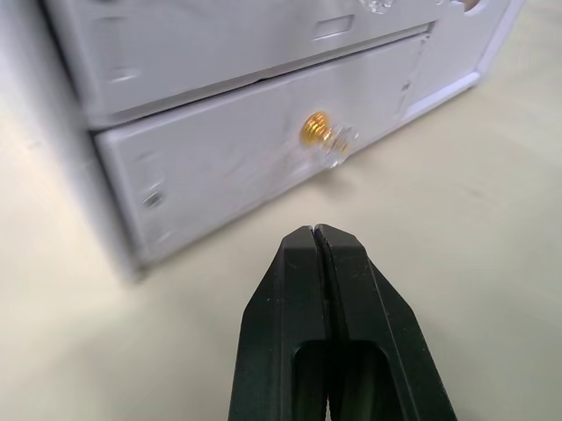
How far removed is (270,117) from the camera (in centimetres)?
11.5

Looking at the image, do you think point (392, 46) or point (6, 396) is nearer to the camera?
point (6, 396)

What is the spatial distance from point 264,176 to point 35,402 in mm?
97

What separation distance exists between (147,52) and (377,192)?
11.9 centimetres

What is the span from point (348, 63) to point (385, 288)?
0.090 meters

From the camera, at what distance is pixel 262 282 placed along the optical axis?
69mm

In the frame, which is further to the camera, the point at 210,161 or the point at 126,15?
the point at 210,161

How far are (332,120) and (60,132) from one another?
9.7 cm

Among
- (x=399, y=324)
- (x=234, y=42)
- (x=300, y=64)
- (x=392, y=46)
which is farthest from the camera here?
(x=392, y=46)

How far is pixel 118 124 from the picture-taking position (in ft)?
0.268

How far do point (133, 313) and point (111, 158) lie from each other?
0.055 m

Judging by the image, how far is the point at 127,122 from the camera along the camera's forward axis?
0.083m

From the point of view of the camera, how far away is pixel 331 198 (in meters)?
0.158

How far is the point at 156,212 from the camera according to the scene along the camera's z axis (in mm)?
105

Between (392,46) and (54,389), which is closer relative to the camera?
(54,389)

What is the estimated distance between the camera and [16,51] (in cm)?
6.4

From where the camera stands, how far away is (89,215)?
0.317ft

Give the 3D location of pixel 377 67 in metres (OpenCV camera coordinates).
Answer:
(0.039, -0.058, 0.141)

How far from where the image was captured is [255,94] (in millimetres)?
103

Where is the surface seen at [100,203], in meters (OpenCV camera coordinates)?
(-0.050, -0.001, 0.093)

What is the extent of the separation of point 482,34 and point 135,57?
9.09 inches

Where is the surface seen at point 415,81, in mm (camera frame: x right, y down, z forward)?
(70, -67, 179)

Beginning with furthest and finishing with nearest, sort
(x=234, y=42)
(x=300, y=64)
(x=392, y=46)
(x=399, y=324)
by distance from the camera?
(x=392, y=46) → (x=300, y=64) → (x=234, y=42) → (x=399, y=324)
